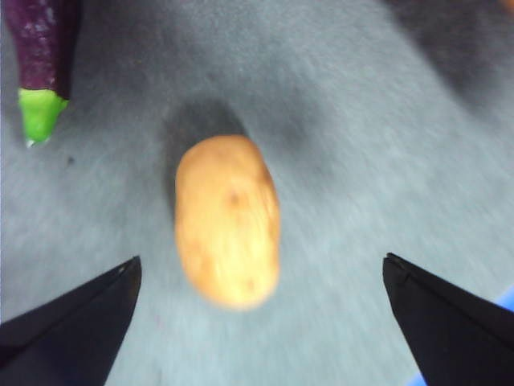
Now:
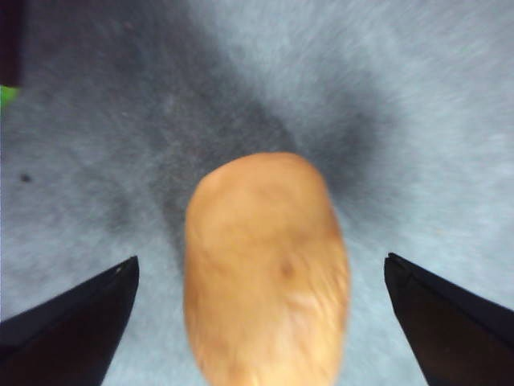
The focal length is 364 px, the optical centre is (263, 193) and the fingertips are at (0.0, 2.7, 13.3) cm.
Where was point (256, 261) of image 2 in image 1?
[215, 194]
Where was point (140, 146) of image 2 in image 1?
[146, 138]
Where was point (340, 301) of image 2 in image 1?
[268, 219]
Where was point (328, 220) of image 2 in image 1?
[262, 172]
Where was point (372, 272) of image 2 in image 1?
[305, 223]
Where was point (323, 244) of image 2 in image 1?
[257, 184]
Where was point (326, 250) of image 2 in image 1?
[259, 188]
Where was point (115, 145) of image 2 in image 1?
[130, 137]
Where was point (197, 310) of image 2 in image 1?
[182, 224]
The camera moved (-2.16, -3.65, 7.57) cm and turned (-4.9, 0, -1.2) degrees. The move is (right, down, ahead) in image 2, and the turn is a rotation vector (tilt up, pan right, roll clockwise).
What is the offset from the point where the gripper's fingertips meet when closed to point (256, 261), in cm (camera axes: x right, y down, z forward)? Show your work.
Same point in image 1: (215, 194)
Lens distortion: small
Without the rotation = (215, 194) rotated by (4.9, 0, 1.2) degrees = (215, 162)
Disparity in y = 162 - 261 = -99 px
Pixels from centre = 162 - 193 = -31 px
Depth = (focal length · move down - pixels from centre · move ahead) / disparity = (364 · (-3.65) - (-31) · 7.57) / (-99) = (-1328.6 - (-234.67)) / (-99) = -1093.93 / (-99) = 11.0 cm
Right of the camera = (x - centre x) · depth / focal length = (256 - 263) · 11.0 / 364 = -0.2 cm
Down from the camera = (y - centre y) · depth / focal length = (261 - 193) · 11.0 / 364 = 2.1 cm
Offset = (right, down, depth) - fingertips = (-0.2, 2.1, 11.0) - (0.0, 2.7, 13.3) = (-0.2, -0.6, -2.3) cm
Between the fingers? maybe
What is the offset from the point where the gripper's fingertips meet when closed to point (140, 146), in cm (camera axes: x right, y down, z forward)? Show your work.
Same point in image 1: (146, 138)
Lens distortion: small
Without the rotation = (146, 138) rotated by (4.9, 0, 1.2) degrees = (146, 103)
Disparity in y = 103 - 146 = -43 px
Pixels from centre = 103 - 193 = -90 px
Depth = (focal length · move down - pixels from centre · move ahead) / disparity = (364 · (-3.65) - (-90) · 7.57) / (-43) = (-1328.6 - (-681.3)) / (-43) = -647.3 / (-43) = 15.1 cm
Right of the camera = (x - centre x) · depth / focal length = (140 - 263) · 15.1 / 364 = -5.1 cm
Down from the camera = (y - centre y) · depth / focal length = (146 - 193) · 15.1 / 364 = -1.9 cm
Offset = (right, down, depth) - fingertips = (-5.1, -1.9, 15.1) - (0.0, 2.7, 13.3) = (-5.1, -4.6, 1.8) cm
Between the fingers? no
